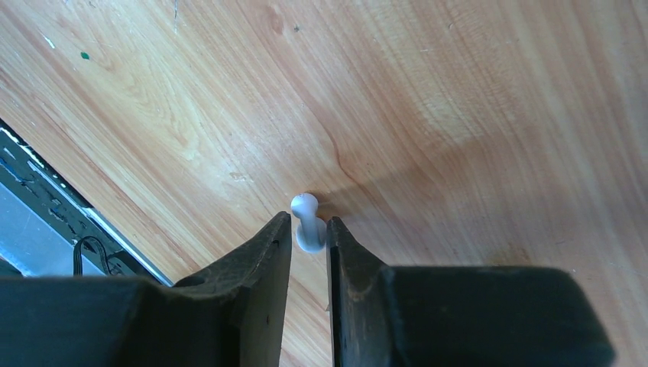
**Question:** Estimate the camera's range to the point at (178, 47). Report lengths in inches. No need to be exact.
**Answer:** Roughly 5 in from the viewpoint.

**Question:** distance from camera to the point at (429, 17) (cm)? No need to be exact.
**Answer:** Close to 9 cm.

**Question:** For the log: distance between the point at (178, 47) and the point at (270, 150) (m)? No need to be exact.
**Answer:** It comes to 0.06 m.

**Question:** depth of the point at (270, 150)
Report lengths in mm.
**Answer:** Approximately 147 mm.

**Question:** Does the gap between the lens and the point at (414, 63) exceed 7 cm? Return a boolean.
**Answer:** True

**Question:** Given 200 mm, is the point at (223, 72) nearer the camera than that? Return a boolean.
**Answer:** True

